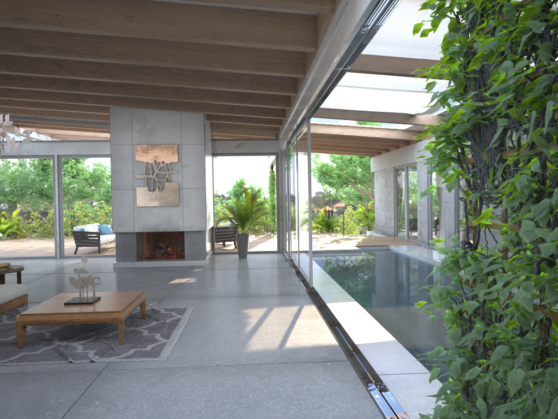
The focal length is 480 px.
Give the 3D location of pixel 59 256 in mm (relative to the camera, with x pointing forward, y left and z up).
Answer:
(12566, 5718, -1212)

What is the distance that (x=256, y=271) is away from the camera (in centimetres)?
971

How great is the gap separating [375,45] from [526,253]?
19.2 feet

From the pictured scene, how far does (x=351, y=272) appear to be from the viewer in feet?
32.0

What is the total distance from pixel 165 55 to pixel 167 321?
3483 mm

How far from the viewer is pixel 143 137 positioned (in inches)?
416

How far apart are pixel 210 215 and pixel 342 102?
13.8 ft

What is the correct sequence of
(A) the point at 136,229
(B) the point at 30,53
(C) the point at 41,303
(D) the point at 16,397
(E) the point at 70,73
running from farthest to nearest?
(A) the point at 136,229 > (E) the point at 70,73 > (B) the point at 30,53 > (C) the point at 41,303 > (D) the point at 16,397

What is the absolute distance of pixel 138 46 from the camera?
649 centimetres

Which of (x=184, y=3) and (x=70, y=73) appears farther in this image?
(x=70, y=73)

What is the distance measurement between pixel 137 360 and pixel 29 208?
32.1 ft

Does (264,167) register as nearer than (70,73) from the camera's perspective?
No

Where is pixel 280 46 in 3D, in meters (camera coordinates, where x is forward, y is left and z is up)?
(5.46, -0.02, 1.84)

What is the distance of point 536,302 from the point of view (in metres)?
6.77

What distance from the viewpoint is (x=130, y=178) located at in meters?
10.6

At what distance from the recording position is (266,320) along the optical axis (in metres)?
5.78

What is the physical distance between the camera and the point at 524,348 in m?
1.33

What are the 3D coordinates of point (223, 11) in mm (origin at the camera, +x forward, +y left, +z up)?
(5386, 623, 2202)

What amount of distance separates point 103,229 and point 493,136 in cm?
1234

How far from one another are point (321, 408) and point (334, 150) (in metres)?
16.1

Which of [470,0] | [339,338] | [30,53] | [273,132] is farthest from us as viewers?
[273,132]

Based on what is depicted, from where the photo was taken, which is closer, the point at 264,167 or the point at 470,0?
the point at 470,0

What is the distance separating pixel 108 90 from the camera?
8765 mm
